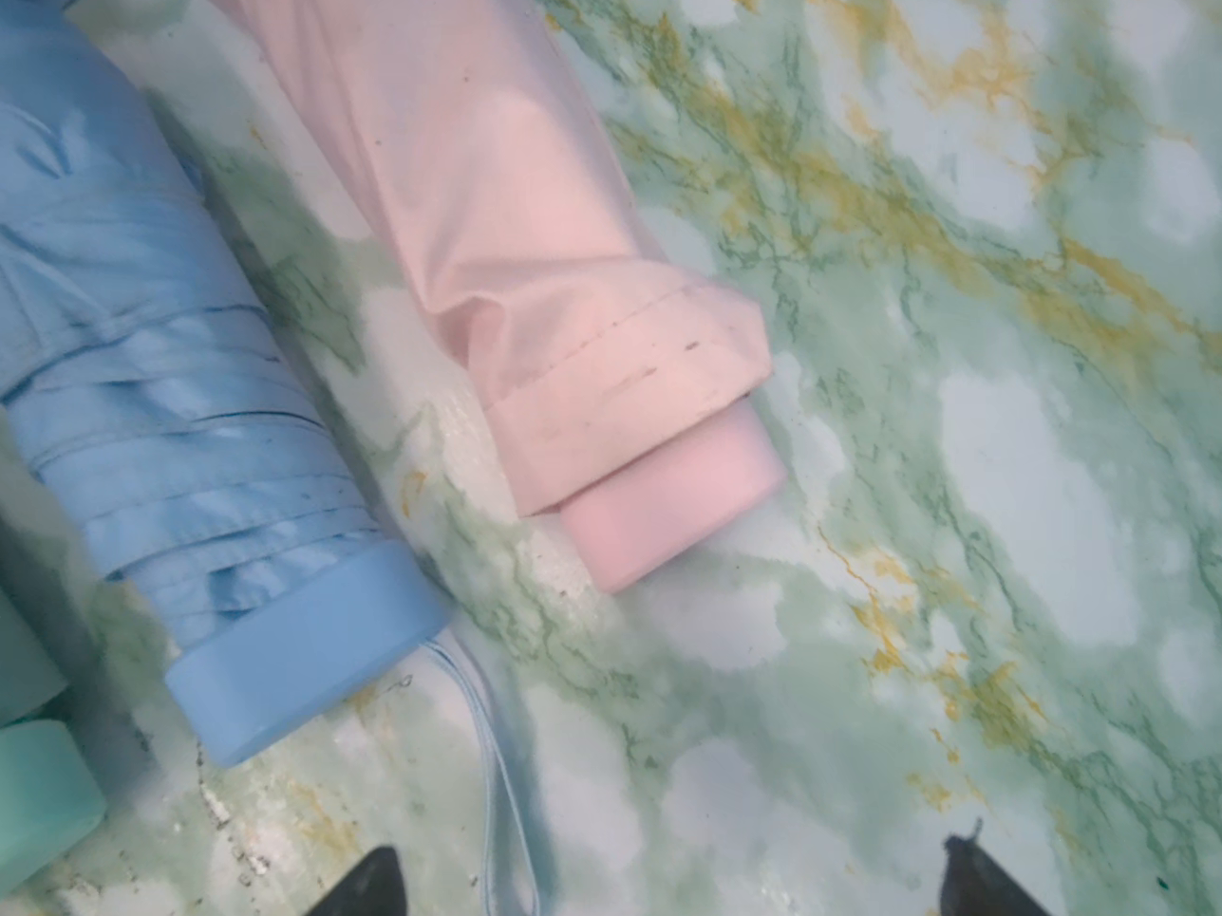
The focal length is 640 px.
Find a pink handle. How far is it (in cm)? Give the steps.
Position in the image: (677, 507)
Edge pixels: (578, 553), (769, 442)
Span in the image = sqrt((769 - 578)**2 + (553 - 442)**2) = 221 px
Physical span ~ 5.2 cm
Depth = focal length * physical span / span in the image = 640 * 5.2 / 221 = 15.1 cm
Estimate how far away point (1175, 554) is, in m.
0.19
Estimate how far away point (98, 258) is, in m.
0.13
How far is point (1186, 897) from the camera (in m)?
0.18
